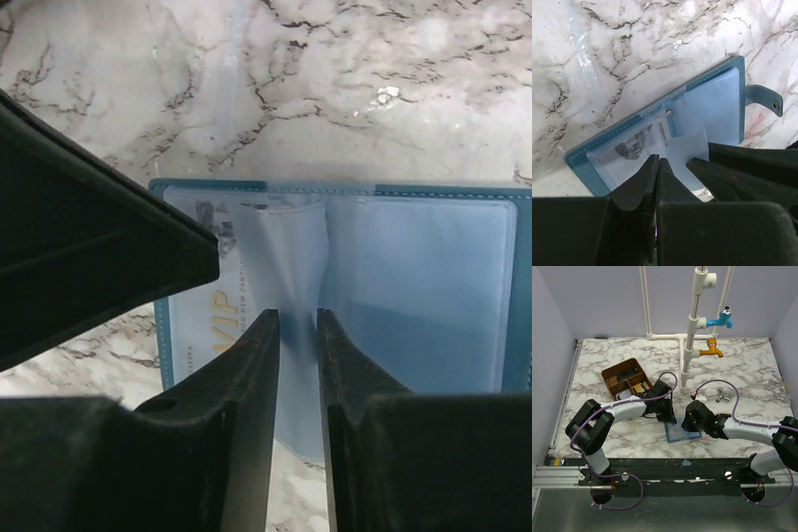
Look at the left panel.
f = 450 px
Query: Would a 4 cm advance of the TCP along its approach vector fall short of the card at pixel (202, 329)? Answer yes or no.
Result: No
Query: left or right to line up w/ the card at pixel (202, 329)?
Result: left
